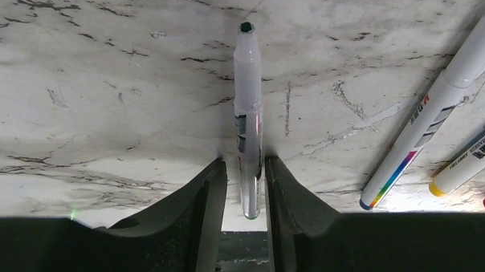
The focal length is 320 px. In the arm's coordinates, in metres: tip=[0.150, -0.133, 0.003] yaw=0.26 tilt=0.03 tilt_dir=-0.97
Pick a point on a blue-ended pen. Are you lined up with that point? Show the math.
Blue-ended pen: at (468, 64)
Going straight down, the gripper lands at: (244, 162)
Error right in the picture: about 0.069 m
Error up in the picture: about 0.068 m
Picture right, in the arm's axes = (cos(yaw), sin(yaw)) = (cos(0.26), sin(0.26)) = (0.966, 0.257)
Picture up, in the arm's axes = (-sin(yaw), cos(yaw)) = (-0.257, 0.966)
Move = error right * picture right + error up * picture up = 0.069 * (0.966, 0.257) + 0.068 * (-0.257, 0.966) = (0.049, 0.083) m
Target = tip + move = (0.150, -0.133) + (0.049, 0.083) = (0.199, -0.050) m
Distance to move = sqrt(0.049^2 + 0.083^2) = 0.096 m
Lined up (within 0.02 m)? 0.096 >= 0.02, so no
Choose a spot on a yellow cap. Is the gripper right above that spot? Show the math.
Yellow cap: at (432, 187)
Going straight down, the gripper lands at: (244, 162)
Error right in the picture: about 0.098 m
Error up in the picture: about -0.021 m
Picture right, in the arm's axes = (cos(yaw), sin(yaw)) = (cos(0.26), sin(0.26)) = (0.966, 0.257)
Picture up, in the arm's axes = (-sin(yaw), cos(yaw)) = (-0.257, 0.966)
Move = error right * picture right + error up * picture up = 0.098 * (0.966, 0.257) + (-0.021) * (-0.257, 0.966) = (0.100, 0.005) m
Target = tip + move = (0.150, -0.133) + (0.100, 0.005) = (0.250, -0.128) m
Distance to move = sqrt(0.100^2 + 0.005^2) = 0.100 m
Lined up (within 0.02 m)? 0.100 >= 0.02, so no
